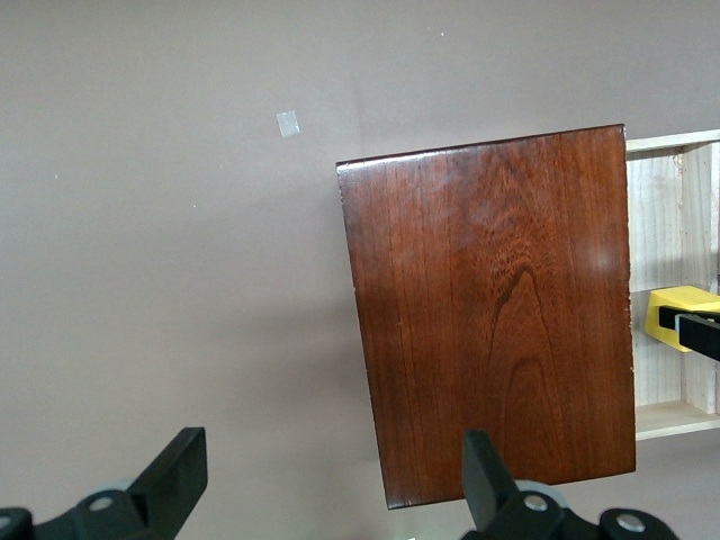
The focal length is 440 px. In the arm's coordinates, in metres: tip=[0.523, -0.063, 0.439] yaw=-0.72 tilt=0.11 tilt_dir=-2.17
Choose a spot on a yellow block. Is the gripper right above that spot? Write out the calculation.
Yellow block: pixel (686, 297)
Where the gripper would land: (351, 258)
Gap right in the image ≈ 0.346 m
Gap up in the image ≈ -0.024 m
Image right, in the arm's axes = (cos(yaw), sin(yaw)) = (cos(-0.72), sin(-0.72)) = (0.752, -0.659)
Image up, in the arm's axes = (-sin(yaw), cos(yaw)) = (0.659, 0.752)
Move = gap right × image right + gap up × image up = 0.346 × (0.752, -0.659) + (-0.024) × (0.659, 0.752) = (0.244, -0.246) m
Goal = tip + move = (0.523, -0.063) + (0.244, -0.246) = (0.767, -0.309) m
Distance to move = √(0.244² + (-0.246)²) = 0.346 m
Lined up (within 0.02 m)? 0.346 ≥ 0.02, so no
